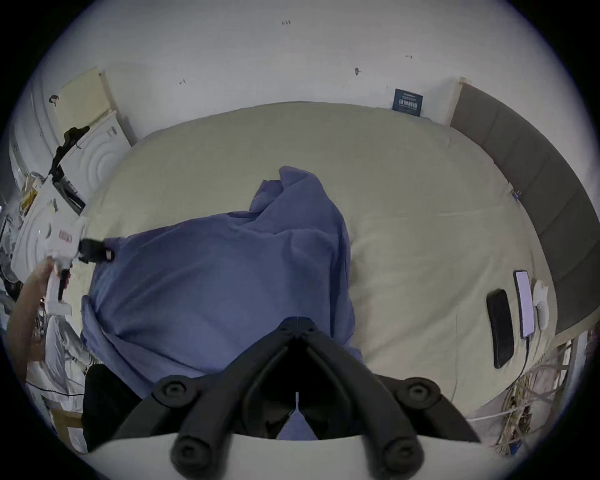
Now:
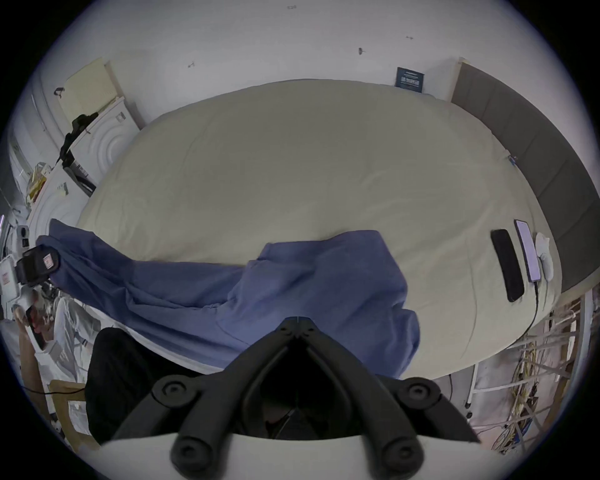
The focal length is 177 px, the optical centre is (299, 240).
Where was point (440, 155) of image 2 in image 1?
[442, 202]
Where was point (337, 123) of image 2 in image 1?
[328, 162]
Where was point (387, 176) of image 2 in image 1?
[379, 241]
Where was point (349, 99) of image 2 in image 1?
[344, 127]
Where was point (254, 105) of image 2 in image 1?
[240, 134]
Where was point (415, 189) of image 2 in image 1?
[411, 256]
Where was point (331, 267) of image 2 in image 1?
hidden
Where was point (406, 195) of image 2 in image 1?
[399, 266]
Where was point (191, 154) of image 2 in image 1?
[169, 194]
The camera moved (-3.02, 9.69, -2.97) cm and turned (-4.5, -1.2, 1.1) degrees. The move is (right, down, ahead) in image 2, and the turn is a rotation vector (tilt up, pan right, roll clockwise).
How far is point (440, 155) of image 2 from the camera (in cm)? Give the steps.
Same point in image 1: (442, 202)
Lens distortion: too large to triangulate
Depth by eye ≈ 31.4 cm
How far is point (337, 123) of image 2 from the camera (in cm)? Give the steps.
Same point in image 1: (328, 162)
Lens distortion: too large to triangulate
Depth by eye ≈ 39.2 cm
